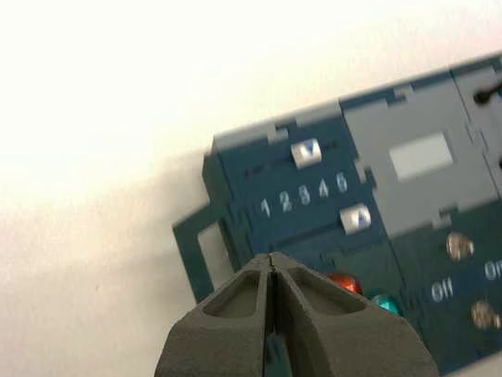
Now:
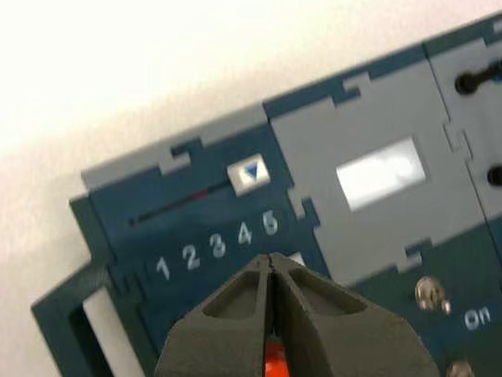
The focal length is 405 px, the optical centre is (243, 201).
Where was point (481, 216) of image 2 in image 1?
[495, 192]
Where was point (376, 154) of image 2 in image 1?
[418, 142]
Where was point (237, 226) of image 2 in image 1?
[318, 182]
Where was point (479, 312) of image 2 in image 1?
[495, 264]
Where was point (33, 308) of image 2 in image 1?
[173, 228]
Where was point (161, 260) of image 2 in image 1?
[264, 201]
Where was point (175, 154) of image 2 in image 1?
[278, 129]
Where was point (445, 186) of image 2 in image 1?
[468, 168]
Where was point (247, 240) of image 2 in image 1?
[325, 193]
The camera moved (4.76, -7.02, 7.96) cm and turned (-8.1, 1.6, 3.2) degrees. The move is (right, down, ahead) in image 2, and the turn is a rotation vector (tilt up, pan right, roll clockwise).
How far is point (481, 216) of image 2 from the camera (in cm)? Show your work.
Match in image 1: (495, 192)
Lens distortion: small
Corrected for the turn = (495, 192) rotated by (8.1, -1.6, -3.2) degrees = (481, 121)
Disparity in y = 121 - 216 = -95 px
Pixels from centre = 121 - 201 = -80 px
Depth = (focal length * move down - pixels from centre * move ahead) / disparity = (405 * (-7.02) - (-80) * 7.96) / (-95) = (-2843.1 - (-636.8)) / (-95) = -2206.3 / (-95) = 23.2 cm
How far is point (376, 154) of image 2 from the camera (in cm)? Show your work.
Match in image 1: (418, 142)
Lens distortion: small
Corrected for the turn = (418, 142) rotated by (8.1, -1.6, -3.2) degrees = (405, 73)
Disparity in y = 73 - 154 = -81 px
Pixels from centre = 73 - 201 = -128 px
Depth = (focal length * move down - pixels from centre * move ahead) / disparity = (405 * (-7.02) - (-128) * 7.96) / (-81) = (-2843.1 - (-1018.88)) / (-81) = -1824.22 / (-81) = 22.5 cm
